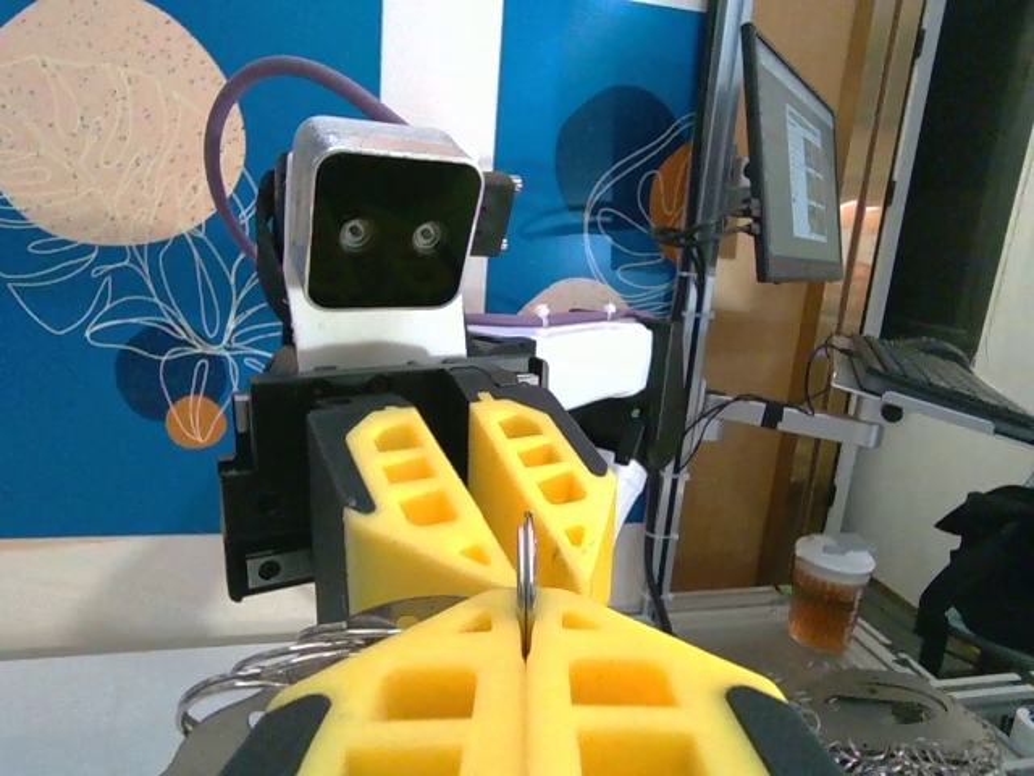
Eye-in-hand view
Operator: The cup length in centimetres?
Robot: 14.1 cm
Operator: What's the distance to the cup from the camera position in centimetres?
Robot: 75.7 cm
